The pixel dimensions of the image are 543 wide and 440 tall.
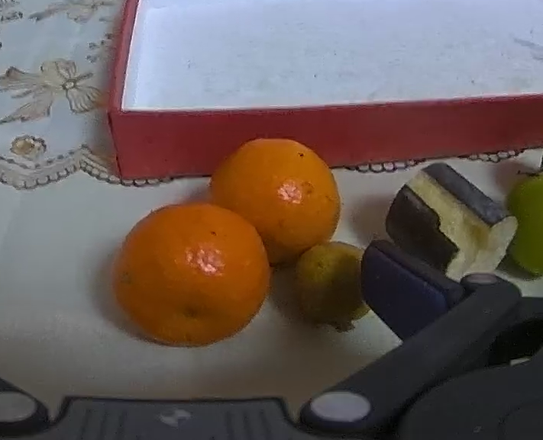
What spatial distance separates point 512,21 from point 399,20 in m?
0.08

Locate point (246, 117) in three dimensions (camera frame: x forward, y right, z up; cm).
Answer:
(21.0, -0.9, 3.8)

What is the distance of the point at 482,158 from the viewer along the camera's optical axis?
24.1 centimetres

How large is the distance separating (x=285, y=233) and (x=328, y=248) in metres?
0.01

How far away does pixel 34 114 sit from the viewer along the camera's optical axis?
25.9 cm

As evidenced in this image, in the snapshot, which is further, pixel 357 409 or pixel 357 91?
pixel 357 91

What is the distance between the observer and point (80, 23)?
13.43 inches

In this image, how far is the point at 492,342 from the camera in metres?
0.09

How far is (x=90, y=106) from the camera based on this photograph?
0.878ft

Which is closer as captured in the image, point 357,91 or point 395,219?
point 395,219

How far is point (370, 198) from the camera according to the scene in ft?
0.74

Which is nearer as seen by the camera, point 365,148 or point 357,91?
point 365,148

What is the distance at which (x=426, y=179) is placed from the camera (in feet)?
0.60

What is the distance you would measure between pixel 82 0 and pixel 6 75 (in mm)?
111

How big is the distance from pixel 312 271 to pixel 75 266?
83 millimetres

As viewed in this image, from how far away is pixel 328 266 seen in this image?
6.74 inches

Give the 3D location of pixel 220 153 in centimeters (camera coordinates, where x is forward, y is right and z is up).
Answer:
(22.2, -2.0, 2.6)
